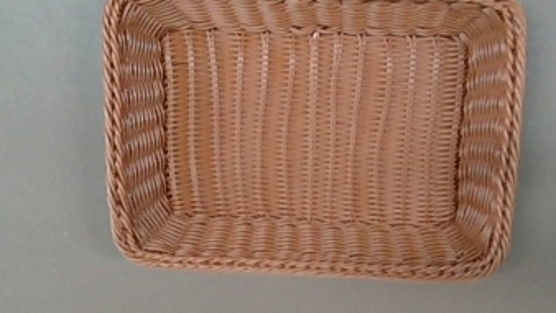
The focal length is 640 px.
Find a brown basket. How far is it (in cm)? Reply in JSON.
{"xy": [308, 127], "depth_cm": 58.6}
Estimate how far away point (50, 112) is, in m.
0.60
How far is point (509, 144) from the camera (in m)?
0.52
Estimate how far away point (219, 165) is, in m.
0.60
